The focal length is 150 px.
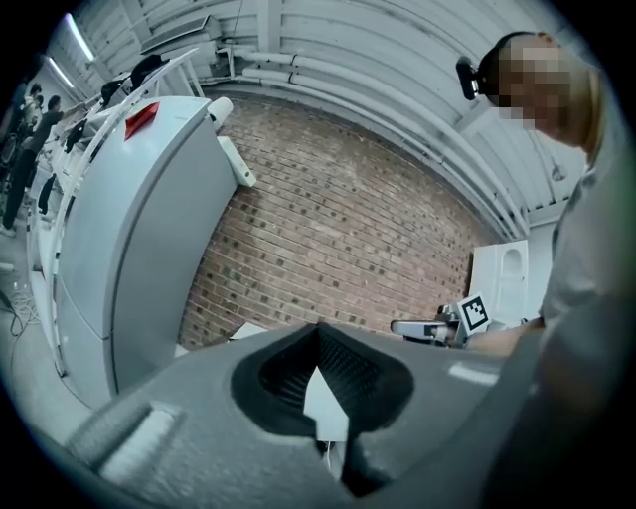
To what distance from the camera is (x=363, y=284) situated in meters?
0.943

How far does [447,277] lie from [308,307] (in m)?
1.235

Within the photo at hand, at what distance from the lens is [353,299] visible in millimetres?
922

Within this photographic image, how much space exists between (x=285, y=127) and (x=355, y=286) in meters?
1.326

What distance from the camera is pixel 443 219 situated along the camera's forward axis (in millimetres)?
1147

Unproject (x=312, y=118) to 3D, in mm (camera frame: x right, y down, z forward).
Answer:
(-41, -1161, 1043)

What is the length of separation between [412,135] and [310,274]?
4.806 feet

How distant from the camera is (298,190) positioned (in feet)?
3.098

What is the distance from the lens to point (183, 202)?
45.2 centimetres

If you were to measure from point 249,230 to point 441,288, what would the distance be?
1.559 meters

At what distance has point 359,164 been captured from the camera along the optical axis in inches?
41.30

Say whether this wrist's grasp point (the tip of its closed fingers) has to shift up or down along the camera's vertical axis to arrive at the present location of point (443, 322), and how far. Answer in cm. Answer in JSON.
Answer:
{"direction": "down", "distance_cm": 7.6}

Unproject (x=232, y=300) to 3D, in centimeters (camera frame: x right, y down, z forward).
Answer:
(-50.8, 28.6, 80.4)

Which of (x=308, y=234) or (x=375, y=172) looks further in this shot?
(x=375, y=172)

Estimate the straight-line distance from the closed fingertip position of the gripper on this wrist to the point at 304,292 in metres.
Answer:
0.796

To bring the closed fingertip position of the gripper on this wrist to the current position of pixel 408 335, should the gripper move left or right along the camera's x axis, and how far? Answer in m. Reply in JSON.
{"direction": "right", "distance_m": 0.158}

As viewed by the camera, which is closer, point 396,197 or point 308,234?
point 308,234

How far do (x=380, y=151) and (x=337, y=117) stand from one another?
50.4 centimetres

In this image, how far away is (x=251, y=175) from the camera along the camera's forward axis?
77.9 cm

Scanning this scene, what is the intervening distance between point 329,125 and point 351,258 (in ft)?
3.744

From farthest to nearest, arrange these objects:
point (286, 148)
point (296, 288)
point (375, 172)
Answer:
point (375, 172) → point (286, 148) → point (296, 288)

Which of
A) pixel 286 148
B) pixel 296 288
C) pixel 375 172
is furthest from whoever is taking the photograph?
pixel 375 172

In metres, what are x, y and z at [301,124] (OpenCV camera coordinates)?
(-0.130, -1.061, 1.017)

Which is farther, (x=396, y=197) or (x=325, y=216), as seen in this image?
(x=396, y=197)

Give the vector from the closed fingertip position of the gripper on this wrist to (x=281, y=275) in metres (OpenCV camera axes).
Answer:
(-0.219, 0.083, 0.760)

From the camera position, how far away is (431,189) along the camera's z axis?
1.165 m

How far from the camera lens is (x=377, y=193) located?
3.417 feet
